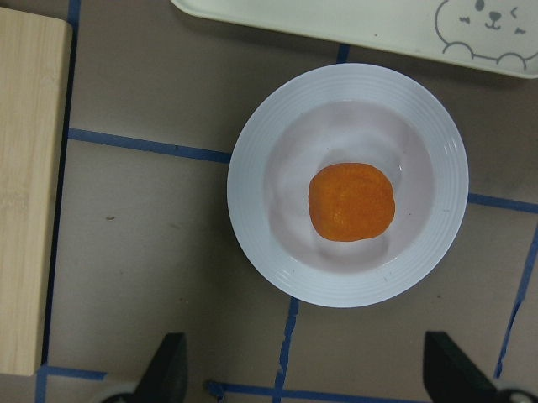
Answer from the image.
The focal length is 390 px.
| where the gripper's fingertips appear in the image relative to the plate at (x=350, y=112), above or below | below |
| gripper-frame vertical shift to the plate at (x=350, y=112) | 12 cm up |
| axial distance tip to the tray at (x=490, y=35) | 24 cm |
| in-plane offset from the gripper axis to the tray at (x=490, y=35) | 20 cm to the right; 19 cm up |
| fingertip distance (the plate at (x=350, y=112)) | 24 cm |
